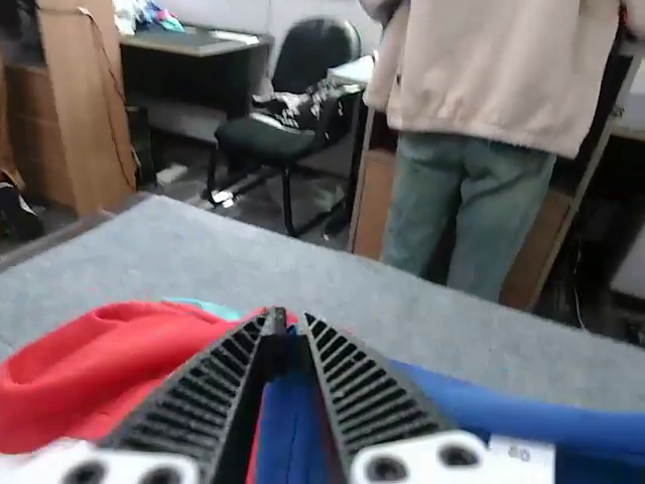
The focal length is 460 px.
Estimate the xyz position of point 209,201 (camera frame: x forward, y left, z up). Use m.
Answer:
(2.181, 0.486, 0.176)

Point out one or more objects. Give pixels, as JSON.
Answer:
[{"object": "teal scrap", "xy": [198, 305]}]

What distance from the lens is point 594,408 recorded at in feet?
1.300

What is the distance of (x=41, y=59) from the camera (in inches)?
68.93

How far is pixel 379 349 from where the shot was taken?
434mm

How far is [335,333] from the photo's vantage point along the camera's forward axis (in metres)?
0.117

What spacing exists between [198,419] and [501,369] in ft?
1.315

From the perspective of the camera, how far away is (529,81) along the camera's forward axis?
79.4 centimetres

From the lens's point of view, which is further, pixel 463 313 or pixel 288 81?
pixel 288 81

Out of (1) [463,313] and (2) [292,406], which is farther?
(1) [463,313]

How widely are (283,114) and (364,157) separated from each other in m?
0.860

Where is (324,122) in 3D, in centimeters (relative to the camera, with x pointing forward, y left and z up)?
(172.4, -4.8, 43.5)

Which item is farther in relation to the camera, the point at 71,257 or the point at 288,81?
the point at 288,81

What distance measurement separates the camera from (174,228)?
584 mm

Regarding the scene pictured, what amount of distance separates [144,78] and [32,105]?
31.23 inches

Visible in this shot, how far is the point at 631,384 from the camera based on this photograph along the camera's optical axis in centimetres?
42.3

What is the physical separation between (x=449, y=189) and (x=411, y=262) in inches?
8.03

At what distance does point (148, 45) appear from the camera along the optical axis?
77.75 inches
